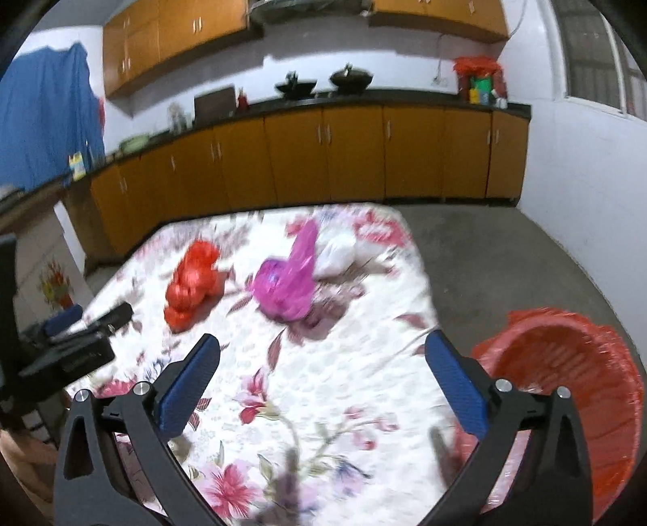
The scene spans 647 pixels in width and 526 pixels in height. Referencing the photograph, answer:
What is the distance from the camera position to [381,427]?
154mm

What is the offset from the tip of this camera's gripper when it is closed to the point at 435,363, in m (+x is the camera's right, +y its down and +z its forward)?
(0.048, 0.008, -0.034)

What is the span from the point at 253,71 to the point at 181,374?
2.311 metres

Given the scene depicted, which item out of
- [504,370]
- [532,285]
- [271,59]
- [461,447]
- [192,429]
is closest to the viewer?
[461,447]

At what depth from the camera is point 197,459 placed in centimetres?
13.4

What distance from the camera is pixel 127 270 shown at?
1.284 feet

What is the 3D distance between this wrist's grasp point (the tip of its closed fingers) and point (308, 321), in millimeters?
131

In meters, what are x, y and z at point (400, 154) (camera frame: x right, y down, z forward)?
(0.501, -0.705, 1.467)

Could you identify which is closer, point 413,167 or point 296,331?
point 296,331

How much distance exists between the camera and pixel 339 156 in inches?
59.43

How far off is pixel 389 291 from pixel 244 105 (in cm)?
211.8

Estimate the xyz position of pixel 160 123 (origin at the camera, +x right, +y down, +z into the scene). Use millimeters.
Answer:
(-1641, -1403, 1822)

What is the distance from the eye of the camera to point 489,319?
80.8 centimetres

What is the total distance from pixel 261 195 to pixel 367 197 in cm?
74.7

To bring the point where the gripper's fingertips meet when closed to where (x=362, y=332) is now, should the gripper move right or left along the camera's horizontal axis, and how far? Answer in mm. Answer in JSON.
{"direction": "right", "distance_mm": 38}

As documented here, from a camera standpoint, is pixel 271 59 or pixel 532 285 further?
pixel 271 59

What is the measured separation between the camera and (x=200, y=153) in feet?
4.956

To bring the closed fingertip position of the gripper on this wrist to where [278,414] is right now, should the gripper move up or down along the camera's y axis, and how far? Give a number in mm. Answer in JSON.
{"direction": "down", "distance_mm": 86}

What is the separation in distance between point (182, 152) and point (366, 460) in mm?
1981

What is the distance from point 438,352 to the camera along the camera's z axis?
9.3 cm

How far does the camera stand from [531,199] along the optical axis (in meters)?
1.350

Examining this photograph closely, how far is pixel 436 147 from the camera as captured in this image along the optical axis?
4.607ft

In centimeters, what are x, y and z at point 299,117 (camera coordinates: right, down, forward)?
(-14.9, -91.3, 137.0)

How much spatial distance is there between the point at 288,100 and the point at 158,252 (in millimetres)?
1604

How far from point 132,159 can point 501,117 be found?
277.9cm

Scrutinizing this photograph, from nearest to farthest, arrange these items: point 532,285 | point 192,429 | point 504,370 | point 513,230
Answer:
point 192,429
point 504,370
point 532,285
point 513,230

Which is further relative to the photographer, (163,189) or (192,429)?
(163,189)
